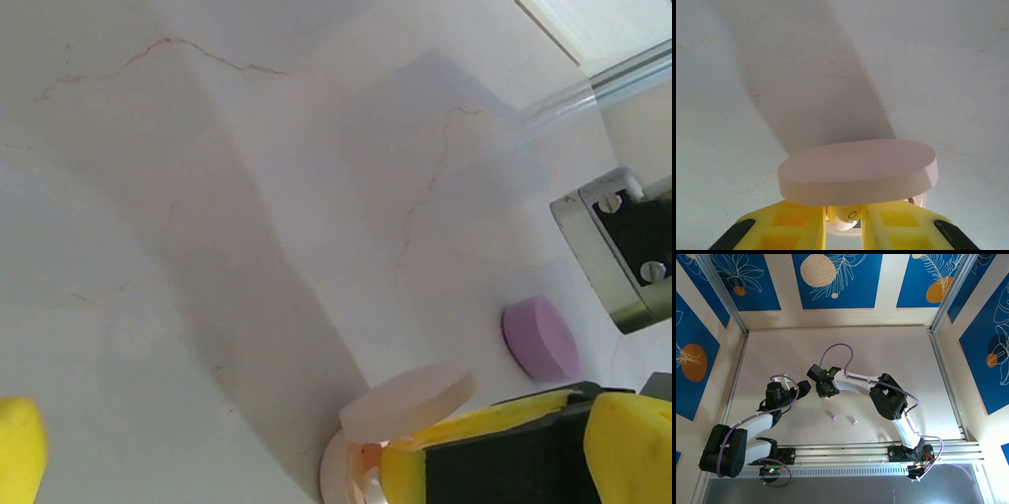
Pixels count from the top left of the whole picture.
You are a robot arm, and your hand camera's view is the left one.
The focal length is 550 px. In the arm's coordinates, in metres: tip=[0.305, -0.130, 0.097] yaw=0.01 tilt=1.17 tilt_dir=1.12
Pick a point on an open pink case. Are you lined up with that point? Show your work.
Open pink case: at (345, 496)
Spot straight below the gripper: (92, 462)
Error right in the picture ≈ 0.085 m
Error up in the picture ≈ -0.007 m
Picture right, in the arm's axes = (cos(yaw), sin(yaw)) = (cos(0.01), sin(0.01)) = (1.000, 0.010)
Picture up, in the arm's axes = (-sin(yaw), cos(yaw)) = (-0.010, 1.000)
Move = error right × picture right + error up × picture up = 0.085 × (1.000, 0.010) + (-0.007) × (-0.010, 1.000) = (0.085, -0.006) m
Goal = tip + move = (0.305, -0.130) + (0.085, -0.006) = (0.390, -0.136) m
Length of the move = √(0.085² + (-0.006)²) = 0.085 m
Lined up (within 0.02 m)? 0.085 ≥ 0.02, so no
